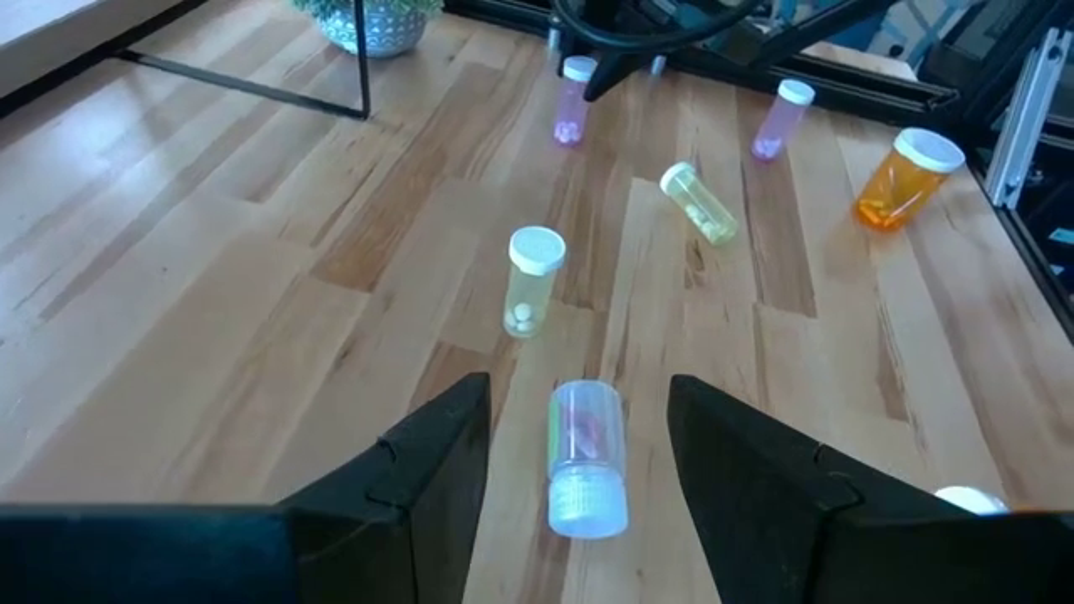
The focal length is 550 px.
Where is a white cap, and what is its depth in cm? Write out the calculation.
Location: (539, 245)
Opposite edges: (509, 251), (564, 251)
Size in pixels = 564 − 509 = 55 px
Actual size ≈ 2.6 cm
Depth = focal length × actual size ÷ size in pixels = 550 × 2.6 ÷ 55 = 26.0 cm
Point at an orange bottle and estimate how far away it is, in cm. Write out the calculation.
Location: (923, 160)
Opposite edges: (885, 161), (927, 200)
Size in pixels = √((927 − 885)² + (200 − 161)²) = 57 px
Actual size ≈ 4.1 cm
Depth = focal length × actual size ÷ size in pixels = 550 × 4.1 ÷ 57 = 39.6 cm
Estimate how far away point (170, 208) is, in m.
0.32
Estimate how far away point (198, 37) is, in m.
0.45
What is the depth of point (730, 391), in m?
0.30
